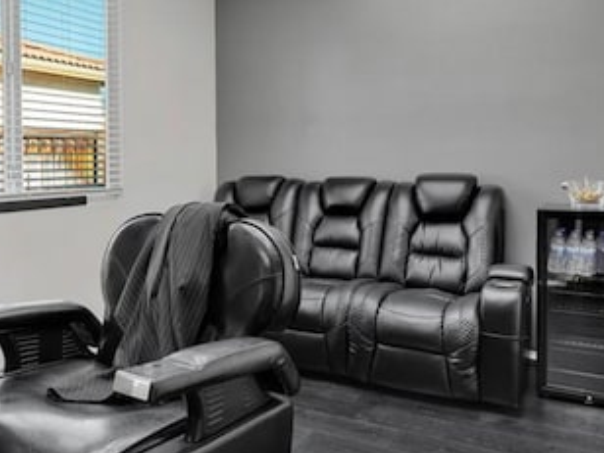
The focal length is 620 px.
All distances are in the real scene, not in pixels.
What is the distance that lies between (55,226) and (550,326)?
2744 millimetres

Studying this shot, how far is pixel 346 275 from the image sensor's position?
3.99 meters

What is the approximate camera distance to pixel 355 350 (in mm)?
3504

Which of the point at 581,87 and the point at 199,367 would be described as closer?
the point at 199,367

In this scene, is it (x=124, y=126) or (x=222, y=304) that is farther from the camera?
(x=124, y=126)

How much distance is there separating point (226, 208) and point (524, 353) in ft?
6.48

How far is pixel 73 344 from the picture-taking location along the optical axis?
2.11 m

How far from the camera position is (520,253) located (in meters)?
4.09

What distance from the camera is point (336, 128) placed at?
448 cm

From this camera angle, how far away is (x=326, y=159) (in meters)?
4.53

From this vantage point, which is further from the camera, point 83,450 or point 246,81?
point 246,81

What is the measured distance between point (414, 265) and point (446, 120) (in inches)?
39.9

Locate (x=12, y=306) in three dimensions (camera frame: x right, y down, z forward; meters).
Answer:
(-0.94, 0.26, 1.95)

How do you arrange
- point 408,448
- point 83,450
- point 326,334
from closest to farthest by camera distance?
point 83,450, point 408,448, point 326,334

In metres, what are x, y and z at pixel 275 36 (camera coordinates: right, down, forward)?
(-0.21, -1.45, 4.60)

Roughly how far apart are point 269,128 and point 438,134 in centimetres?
125

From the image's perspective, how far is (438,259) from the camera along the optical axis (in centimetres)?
382

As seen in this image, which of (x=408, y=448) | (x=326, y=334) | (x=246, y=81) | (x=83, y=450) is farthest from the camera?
(x=246, y=81)

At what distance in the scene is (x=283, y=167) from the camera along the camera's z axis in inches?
184

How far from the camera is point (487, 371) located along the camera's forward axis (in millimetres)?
3266

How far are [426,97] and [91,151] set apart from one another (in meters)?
2.22

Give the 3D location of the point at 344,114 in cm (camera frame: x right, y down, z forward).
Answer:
(29, -81, 444)

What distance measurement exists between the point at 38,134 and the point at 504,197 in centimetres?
285
